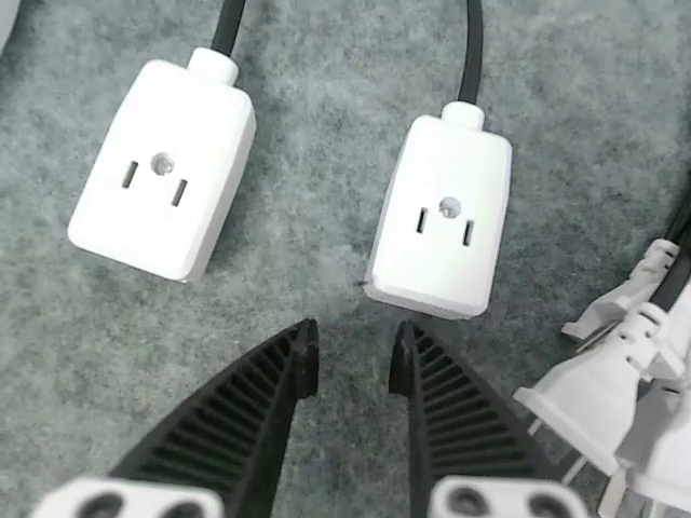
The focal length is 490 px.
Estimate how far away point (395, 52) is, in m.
0.152
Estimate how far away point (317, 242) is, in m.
0.141
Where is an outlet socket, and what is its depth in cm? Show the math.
Position in the image: (442, 216)
Edges: (387, 192), (503, 222)
Apparent size = sqrt((503 - 387)^2 + (222 - 192)^2) = 120 px
Real size: about 3.1 cm
Depth = focal length * real size / apparent size = 490 * 3.1 / 120 = 12.7 cm
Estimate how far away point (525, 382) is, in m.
0.145
